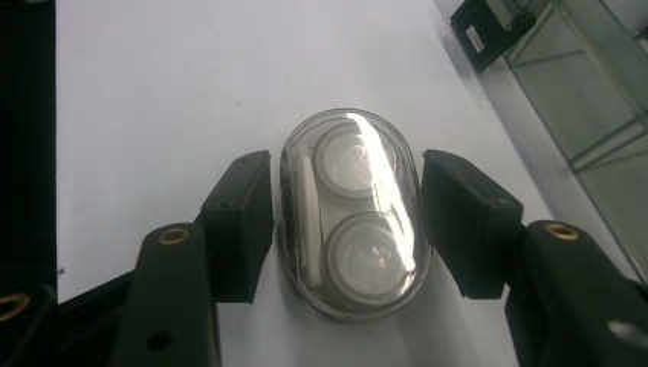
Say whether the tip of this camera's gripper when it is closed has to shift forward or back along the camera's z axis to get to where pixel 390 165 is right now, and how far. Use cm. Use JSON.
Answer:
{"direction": "back", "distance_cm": 2.1}

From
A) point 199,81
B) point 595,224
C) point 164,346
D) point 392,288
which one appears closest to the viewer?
point 164,346

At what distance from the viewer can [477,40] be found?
125 mm

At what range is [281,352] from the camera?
9.6cm

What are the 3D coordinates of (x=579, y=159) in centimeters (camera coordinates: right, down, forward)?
(8.5, -0.8, 10.9)

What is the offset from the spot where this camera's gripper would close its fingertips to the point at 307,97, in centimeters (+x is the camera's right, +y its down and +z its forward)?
(-1.5, -4.0, 1.6)

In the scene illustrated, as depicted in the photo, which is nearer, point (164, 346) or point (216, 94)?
point (164, 346)

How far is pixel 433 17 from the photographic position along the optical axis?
0.473 feet

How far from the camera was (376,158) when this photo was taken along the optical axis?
0.09m

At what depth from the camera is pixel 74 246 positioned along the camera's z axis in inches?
4.21

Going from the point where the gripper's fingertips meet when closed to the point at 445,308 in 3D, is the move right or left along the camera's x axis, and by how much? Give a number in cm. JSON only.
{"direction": "right", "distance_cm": 2.8}

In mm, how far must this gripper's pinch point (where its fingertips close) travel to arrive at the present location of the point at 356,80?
51

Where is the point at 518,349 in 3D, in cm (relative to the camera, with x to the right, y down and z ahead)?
(3.8, 3.3, 6.4)

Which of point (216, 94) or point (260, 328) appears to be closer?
point (260, 328)

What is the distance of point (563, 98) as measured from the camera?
0.359 ft

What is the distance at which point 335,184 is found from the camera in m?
0.09

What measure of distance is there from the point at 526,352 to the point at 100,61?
16.9 cm

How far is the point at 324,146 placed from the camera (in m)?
0.09

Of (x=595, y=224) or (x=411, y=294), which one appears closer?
(x=411, y=294)

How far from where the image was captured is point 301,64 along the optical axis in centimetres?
13.4

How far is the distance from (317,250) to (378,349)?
0.122 ft

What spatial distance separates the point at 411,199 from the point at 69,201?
4.45 inches

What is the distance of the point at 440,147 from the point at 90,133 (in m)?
0.13

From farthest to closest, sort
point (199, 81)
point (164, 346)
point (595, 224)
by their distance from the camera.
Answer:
point (199, 81), point (595, 224), point (164, 346)

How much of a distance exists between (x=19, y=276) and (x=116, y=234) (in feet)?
0.10

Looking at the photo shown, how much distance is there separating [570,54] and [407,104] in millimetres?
52

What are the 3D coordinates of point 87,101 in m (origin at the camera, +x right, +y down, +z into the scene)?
(-0.091, -0.031, 0.127)
